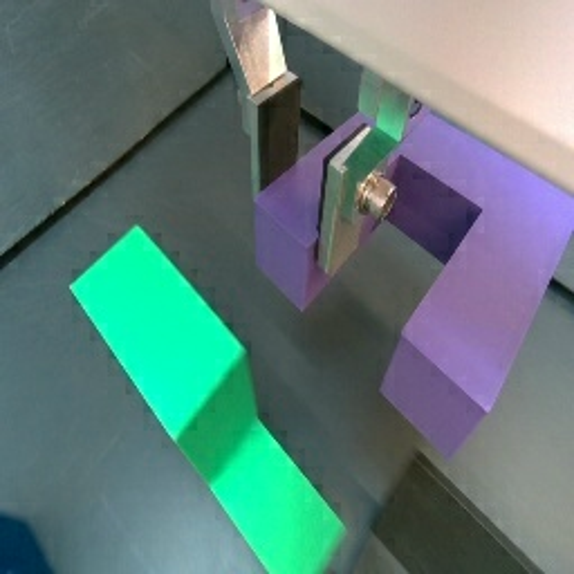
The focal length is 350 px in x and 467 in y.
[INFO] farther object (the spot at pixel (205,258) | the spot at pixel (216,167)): the spot at pixel (216,167)
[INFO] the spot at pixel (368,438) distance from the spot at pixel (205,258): 14.3 centimeters
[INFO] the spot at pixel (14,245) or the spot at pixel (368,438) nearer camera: the spot at pixel (368,438)
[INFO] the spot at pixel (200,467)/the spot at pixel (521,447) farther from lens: the spot at pixel (521,447)
